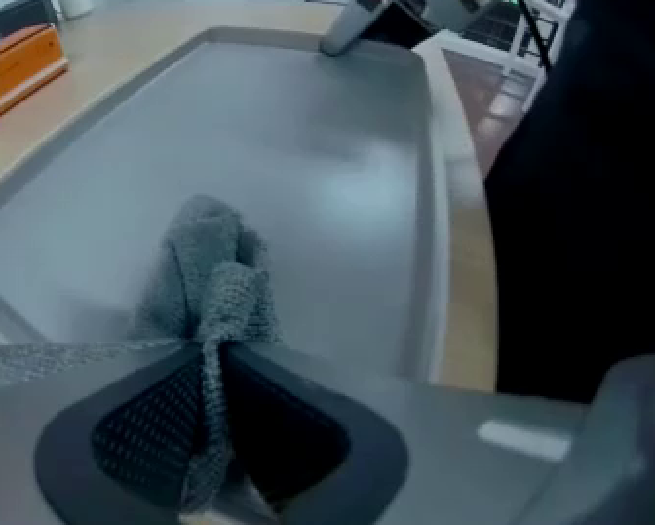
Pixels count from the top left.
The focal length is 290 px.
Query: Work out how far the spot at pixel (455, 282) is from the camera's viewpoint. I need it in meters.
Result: 0.173 meters.
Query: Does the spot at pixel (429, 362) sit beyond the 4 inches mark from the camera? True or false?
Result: True.
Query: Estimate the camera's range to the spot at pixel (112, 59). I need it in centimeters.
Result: 26.3 centimeters.
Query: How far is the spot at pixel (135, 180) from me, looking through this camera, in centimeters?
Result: 14.9 centimeters.
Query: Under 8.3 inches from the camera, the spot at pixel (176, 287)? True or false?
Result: True.
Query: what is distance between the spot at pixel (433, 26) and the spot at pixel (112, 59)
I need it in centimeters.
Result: 41.7 centimeters.
